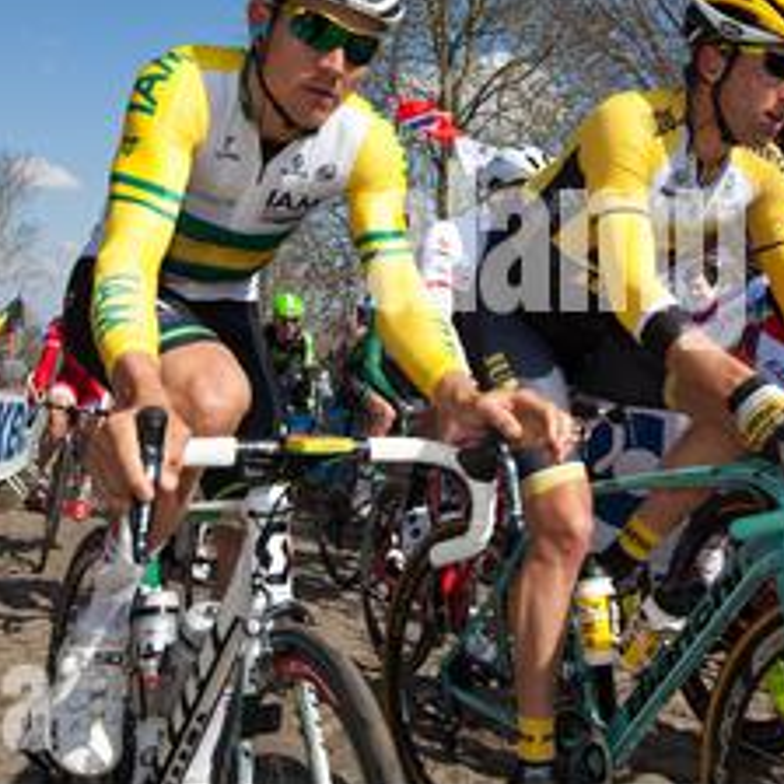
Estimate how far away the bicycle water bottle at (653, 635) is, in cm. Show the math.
Edge pixels: (666, 610), (624, 669)
Real size ≈ 22.7 cm
Size in the image = sqrt((666 - 624)^2 + (669 - 610)^2) = 72 px
Focal length ≈ 1110 px
Distance = focal length * real size / size in the image = 1110 * 22.7 / 72 = 350.0 cm
